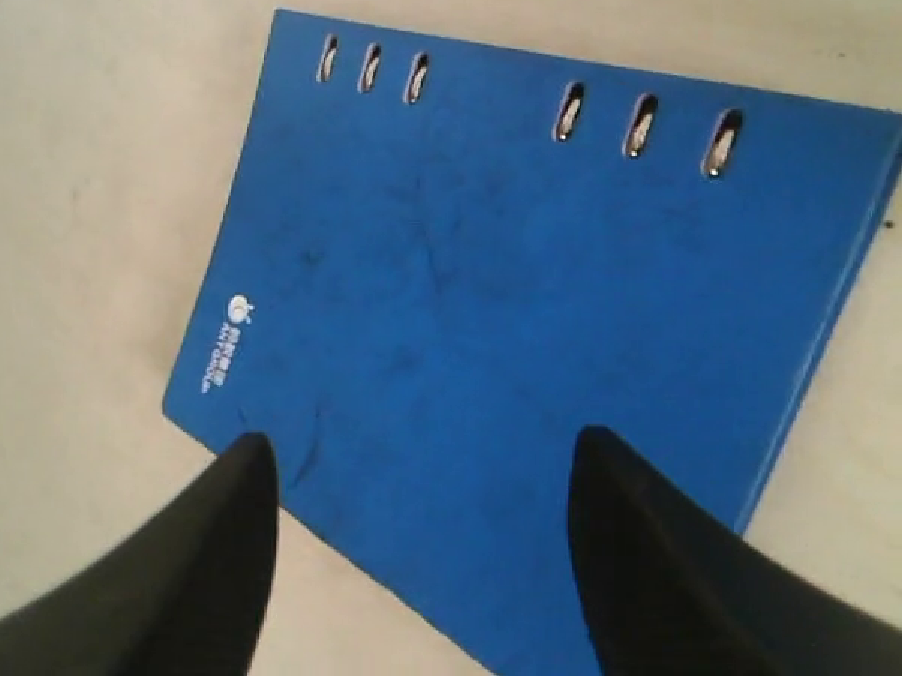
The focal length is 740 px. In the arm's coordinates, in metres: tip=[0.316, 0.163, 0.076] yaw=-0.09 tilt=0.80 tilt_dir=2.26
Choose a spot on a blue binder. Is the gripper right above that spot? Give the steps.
Blue binder: at (487, 249)
Going straight down, the gripper lands at: (587, 465)
Gap right in the image ≈ -0.026 m
Gap up in the image ≈ 0.056 m
Image right, in the arm's axes = (cos(yaw), sin(yaw)) = (cos(-0.09), sin(-0.09)) = (0.996, -0.090)
Image up, in the arm's axes = (-sin(yaw), cos(yaw)) = (0.090, 0.996)
Move = gap right × image right + gap up × image up = -0.026 × (0.996, -0.090) + 0.056 × (0.090, 0.996) = (-0.021, 0.058) m
New position = tip + move = (0.316, 0.163) + (-0.021, 0.058) = (0.295, 0.221) m
Distance to move = √((-0.021)² + 0.058²) = 0.062 m
Lined up (within 0.02 m)? 0.062 ≥ 0.02, so no
